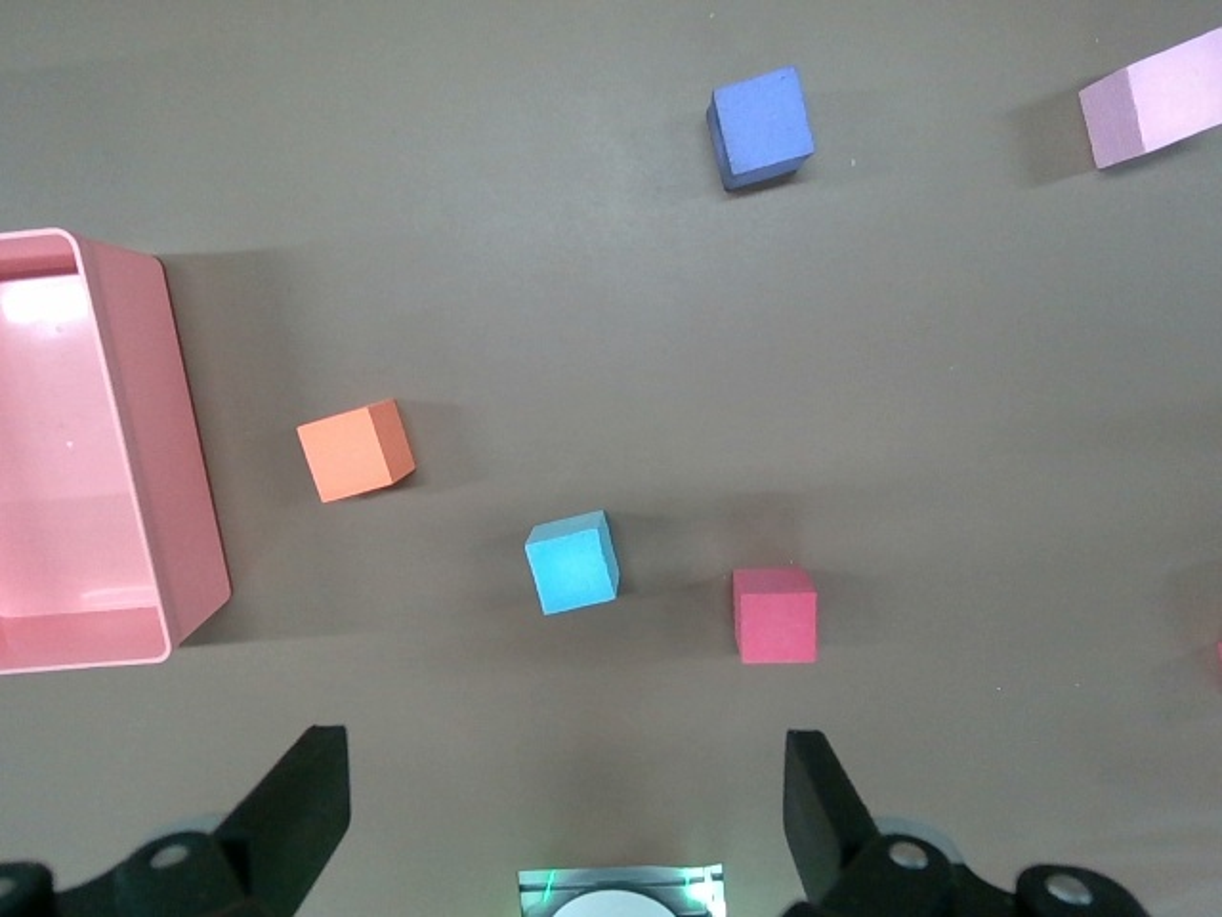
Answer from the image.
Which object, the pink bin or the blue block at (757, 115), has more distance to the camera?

pink bin

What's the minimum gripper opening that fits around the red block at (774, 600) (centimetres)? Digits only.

6.2

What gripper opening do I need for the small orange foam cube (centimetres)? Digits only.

7.7

